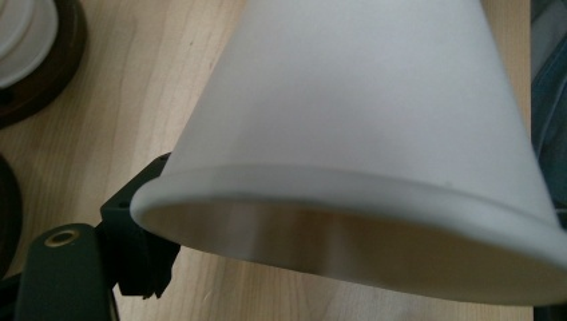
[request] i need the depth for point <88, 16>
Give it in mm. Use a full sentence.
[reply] Point <88, 16> sits 163 mm from the camera.
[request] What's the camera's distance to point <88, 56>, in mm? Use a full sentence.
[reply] The z-distance from the camera to point <88, 56> is 158 mm.
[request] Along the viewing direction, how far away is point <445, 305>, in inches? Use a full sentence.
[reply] Point <445, 305> sits 6.3 in from the camera.
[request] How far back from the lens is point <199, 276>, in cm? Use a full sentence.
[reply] In this image, the depth of point <199, 276> is roughly 14.6 cm.
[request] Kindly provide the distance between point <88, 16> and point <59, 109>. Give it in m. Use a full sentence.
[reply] The segment joining point <88, 16> and point <59, 109> has a length of 0.056 m.
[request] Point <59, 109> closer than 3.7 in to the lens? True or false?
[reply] False.
